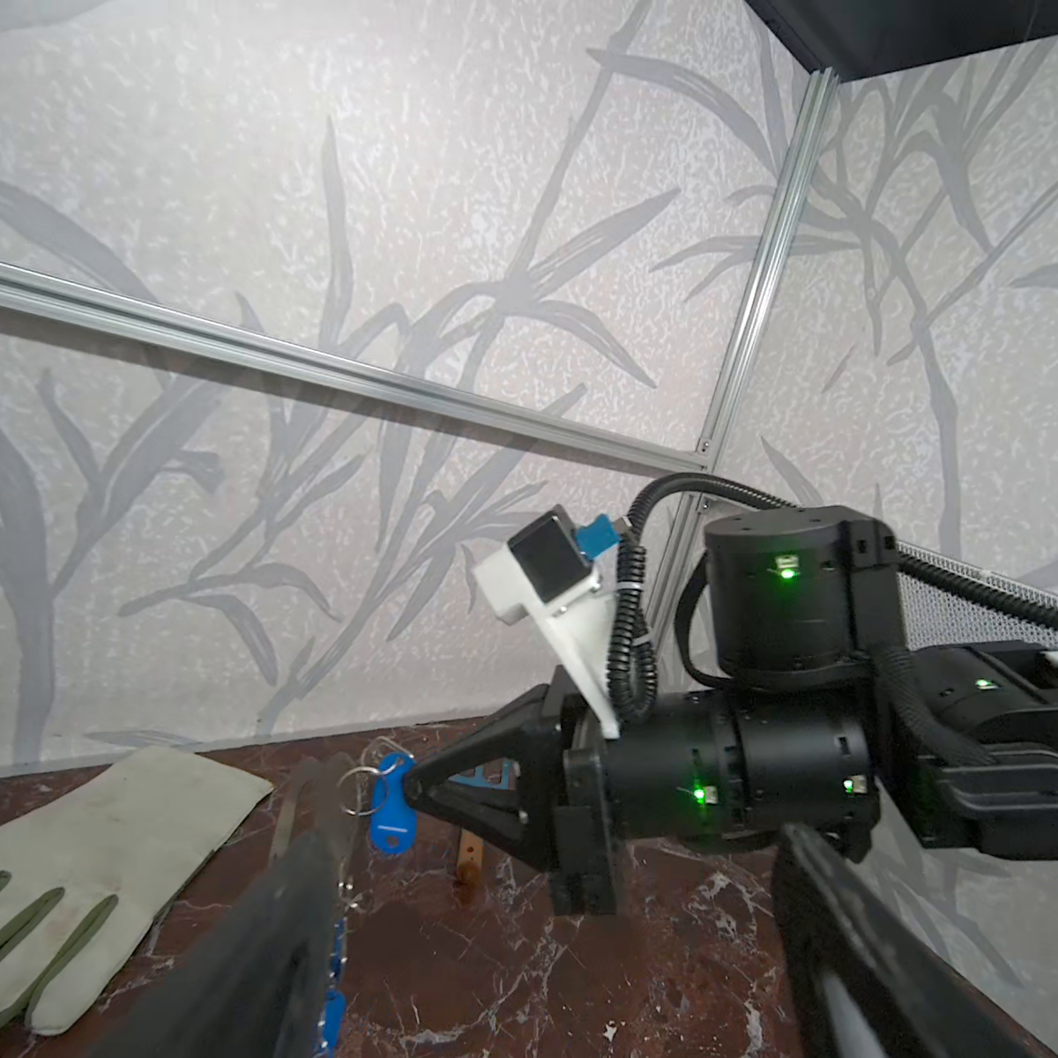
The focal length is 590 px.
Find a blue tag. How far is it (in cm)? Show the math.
Location: (391, 821)
Endpoints: (390, 854), (398, 753)
Apparent size = √((398 - 390)² + (854 - 753)²) = 101 px
Actual size ≈ 4.7 cm
Distance = focal length × actual size / apparent size = 590 × 4.7 / 101 = 27.5 cm
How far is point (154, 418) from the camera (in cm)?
54.2
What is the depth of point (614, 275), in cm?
79.4
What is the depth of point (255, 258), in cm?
55.4
